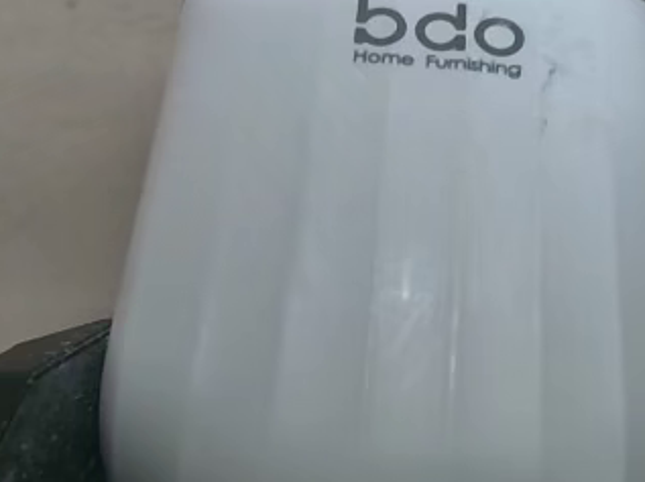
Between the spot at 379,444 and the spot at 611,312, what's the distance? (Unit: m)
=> 0.025m
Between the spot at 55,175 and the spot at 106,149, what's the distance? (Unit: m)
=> 0.009m
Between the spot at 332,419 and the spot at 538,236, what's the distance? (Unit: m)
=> 0.027m
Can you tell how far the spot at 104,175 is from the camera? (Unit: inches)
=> 5.0in
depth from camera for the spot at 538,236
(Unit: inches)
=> 3.0in
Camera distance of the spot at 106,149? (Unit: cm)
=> 12.9cm
